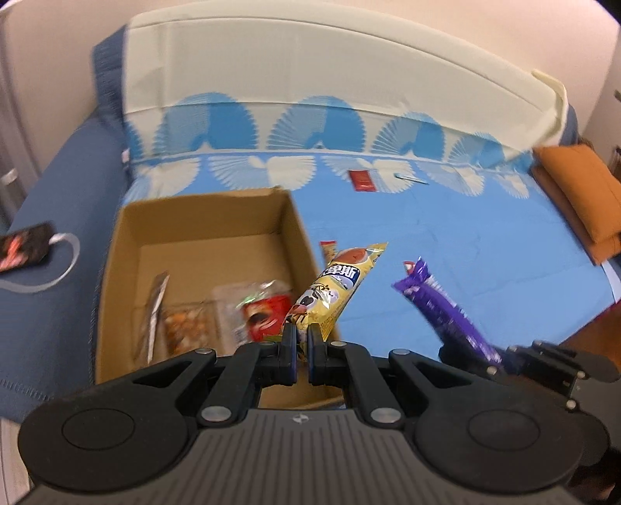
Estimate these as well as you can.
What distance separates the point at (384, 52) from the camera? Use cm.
Approximately 59.4 centimeters
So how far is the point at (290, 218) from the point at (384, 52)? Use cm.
Approximately 54.5 centimeters
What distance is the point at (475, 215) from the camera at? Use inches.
Approximately 27.7 inches
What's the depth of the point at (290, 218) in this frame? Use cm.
Approximately 46.6 centimeters
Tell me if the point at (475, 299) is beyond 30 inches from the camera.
No
